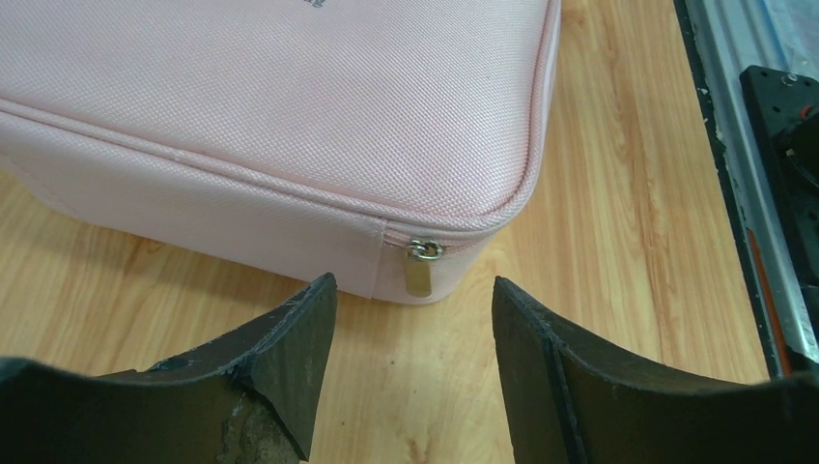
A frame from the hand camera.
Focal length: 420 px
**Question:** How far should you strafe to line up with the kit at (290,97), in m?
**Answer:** 0.046 meters to the left

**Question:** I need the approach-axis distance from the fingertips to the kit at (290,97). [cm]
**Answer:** 5.6 centimeters

